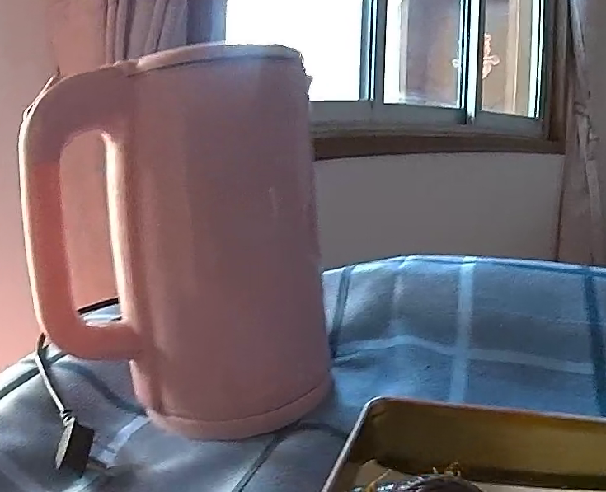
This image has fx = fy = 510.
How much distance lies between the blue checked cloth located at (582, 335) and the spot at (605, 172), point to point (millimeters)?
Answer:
2452 millimeters
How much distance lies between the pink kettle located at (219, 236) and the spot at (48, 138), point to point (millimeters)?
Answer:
112 millimeters
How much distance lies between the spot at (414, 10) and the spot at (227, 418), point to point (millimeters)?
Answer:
1643 millimeters
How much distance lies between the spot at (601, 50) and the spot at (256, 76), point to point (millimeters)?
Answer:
2669 millimeters
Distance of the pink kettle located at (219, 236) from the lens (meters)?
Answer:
0.278 meters
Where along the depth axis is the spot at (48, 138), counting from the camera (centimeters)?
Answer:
24.0 centimeters
